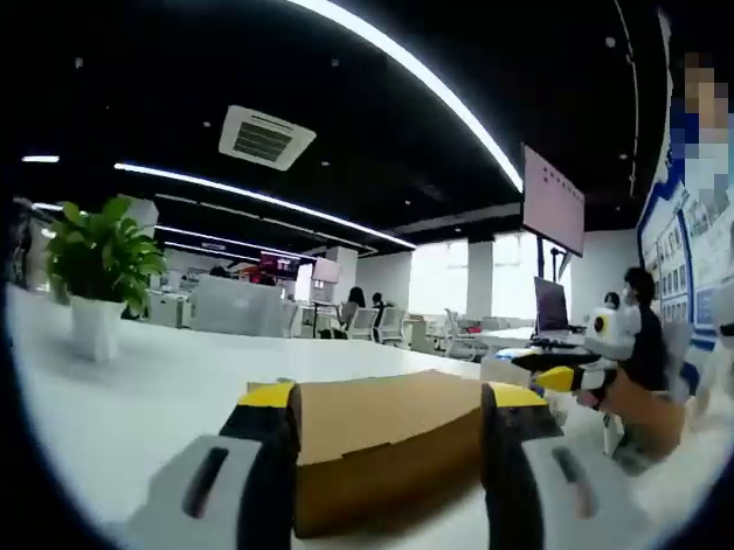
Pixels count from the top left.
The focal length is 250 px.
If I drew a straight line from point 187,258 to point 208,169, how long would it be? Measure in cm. 315.1cm.
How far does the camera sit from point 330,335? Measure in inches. 130.2in.
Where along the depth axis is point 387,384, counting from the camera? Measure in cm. 29.7cm.
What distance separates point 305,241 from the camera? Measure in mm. 6289mm.
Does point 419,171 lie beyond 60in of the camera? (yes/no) Yes.
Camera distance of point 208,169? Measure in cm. 288.6cm.
